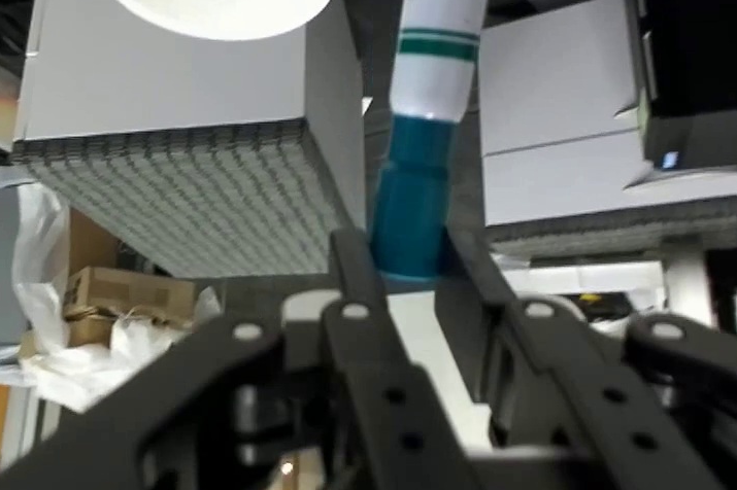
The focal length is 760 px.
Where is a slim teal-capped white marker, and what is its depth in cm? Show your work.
Position in the image: (438, 107)
Edges: (399, 41), (477, 53)
Size in the image = √((477 − 399)² + (53 − 41)²) = 79 px
True size ≈ 1.6 cm
Distance from the camera = focal length × true size ÷ size in the image = 760 × 1.6 ÷ 79 = 15.4 cm
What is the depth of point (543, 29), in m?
1.678
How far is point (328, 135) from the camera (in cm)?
130.9
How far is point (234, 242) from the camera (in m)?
1.583
